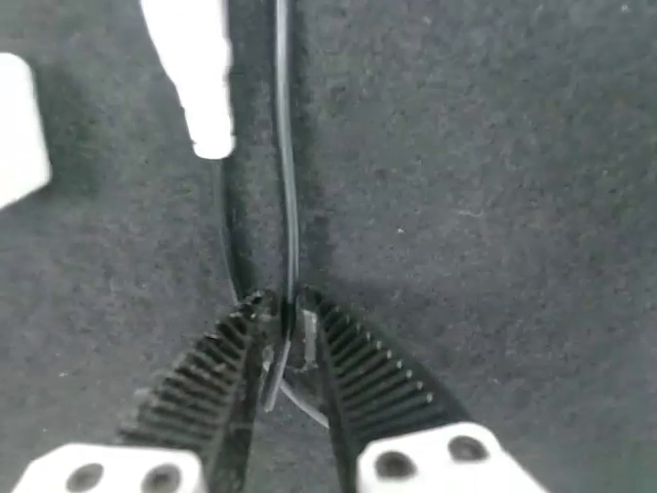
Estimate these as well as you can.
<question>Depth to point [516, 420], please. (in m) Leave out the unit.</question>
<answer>0.156</answer>
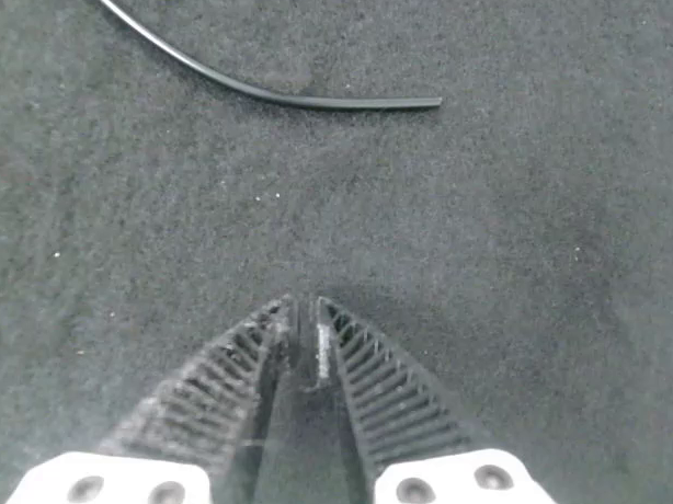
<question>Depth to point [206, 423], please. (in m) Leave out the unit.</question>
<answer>0.083</answer>
